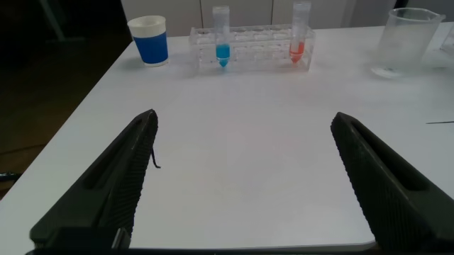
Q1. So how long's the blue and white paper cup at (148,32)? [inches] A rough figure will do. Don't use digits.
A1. four inches

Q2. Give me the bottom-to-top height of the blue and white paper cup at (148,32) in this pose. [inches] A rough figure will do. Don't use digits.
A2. four inches

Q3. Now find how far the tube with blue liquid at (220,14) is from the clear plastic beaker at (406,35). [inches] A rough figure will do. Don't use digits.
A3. thirteen inches

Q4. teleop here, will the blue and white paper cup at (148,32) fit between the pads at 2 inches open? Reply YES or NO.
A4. NO

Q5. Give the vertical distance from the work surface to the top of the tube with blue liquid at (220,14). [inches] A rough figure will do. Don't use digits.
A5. five inches

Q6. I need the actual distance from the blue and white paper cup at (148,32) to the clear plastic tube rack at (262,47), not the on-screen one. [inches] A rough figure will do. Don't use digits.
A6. nine inches

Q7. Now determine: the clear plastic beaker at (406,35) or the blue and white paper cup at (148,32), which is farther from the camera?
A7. the blue and white paper cup

